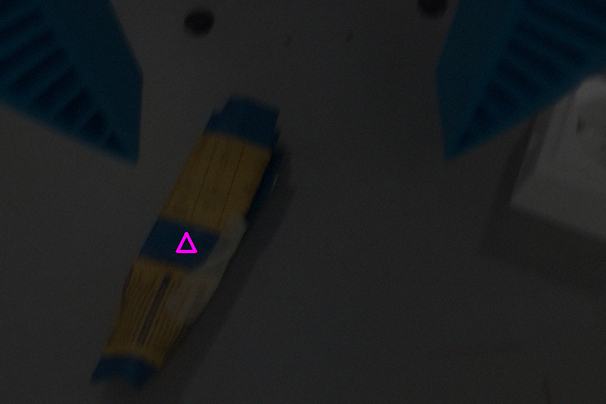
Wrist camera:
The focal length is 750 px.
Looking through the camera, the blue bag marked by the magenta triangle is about 0.362 m away.
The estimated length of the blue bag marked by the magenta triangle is 0.147 m.
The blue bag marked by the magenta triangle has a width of 0.041 m.
